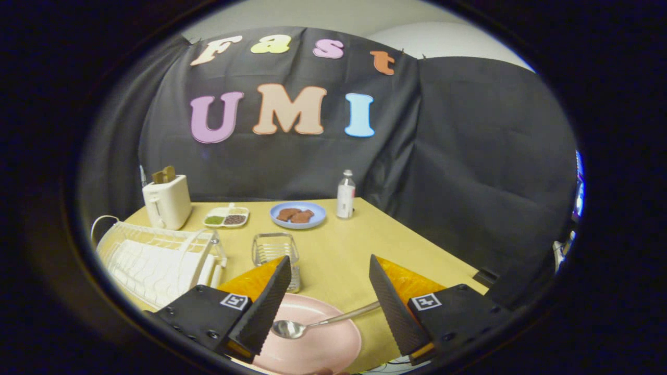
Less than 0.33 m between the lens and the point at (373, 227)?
nope
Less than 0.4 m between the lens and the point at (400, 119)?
nope
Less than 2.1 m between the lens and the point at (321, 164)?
yep
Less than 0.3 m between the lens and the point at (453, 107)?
nope
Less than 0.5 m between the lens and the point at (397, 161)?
nope
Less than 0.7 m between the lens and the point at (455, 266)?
yep
